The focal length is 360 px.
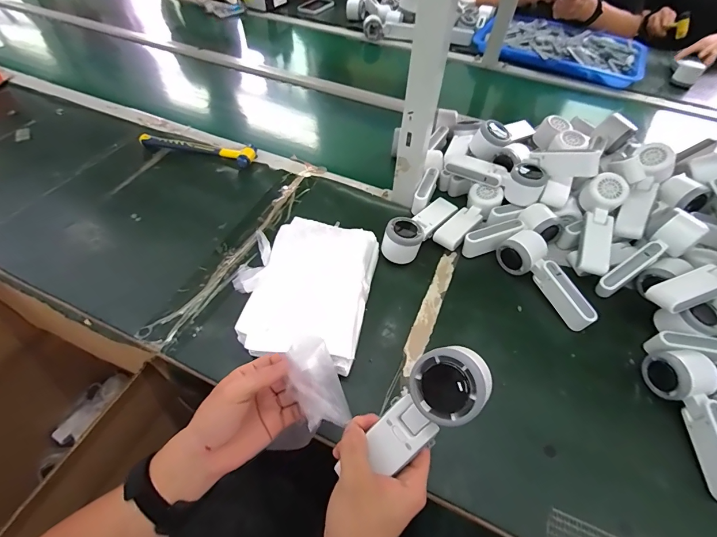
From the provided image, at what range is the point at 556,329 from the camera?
0.523 meters

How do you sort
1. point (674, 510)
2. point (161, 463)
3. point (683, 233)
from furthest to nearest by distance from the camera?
point (683, 233) → point (674, 510) → point (161, 463)

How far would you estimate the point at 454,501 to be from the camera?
39.7 cm

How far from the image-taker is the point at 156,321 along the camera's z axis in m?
0.510

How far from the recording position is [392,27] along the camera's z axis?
112.7 cm

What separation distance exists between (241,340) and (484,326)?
0.338 metres

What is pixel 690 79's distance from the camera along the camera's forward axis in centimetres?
99.7

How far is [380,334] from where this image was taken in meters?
0.514

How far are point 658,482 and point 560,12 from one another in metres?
1.238

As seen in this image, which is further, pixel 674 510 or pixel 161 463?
pixel 674 510

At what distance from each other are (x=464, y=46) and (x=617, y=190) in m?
0.783

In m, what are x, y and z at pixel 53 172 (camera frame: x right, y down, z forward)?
(-0.586, -0.185, 0.691)

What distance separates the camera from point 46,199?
651 mm

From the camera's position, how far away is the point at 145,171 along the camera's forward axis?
0.709 meters

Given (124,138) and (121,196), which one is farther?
(124,138)

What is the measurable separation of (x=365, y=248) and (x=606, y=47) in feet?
3.570

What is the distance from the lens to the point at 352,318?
48.2 cm

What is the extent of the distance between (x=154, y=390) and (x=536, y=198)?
0.706 meters

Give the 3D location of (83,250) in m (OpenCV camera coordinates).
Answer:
(-0.458, -0.030, 0.599)

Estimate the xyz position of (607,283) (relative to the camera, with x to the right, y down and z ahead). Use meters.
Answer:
(0.368, 0.023, 0.533)

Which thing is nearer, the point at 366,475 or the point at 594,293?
the point at 366,475

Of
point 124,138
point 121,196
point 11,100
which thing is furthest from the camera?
point 11,100

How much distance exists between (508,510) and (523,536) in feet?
0.080
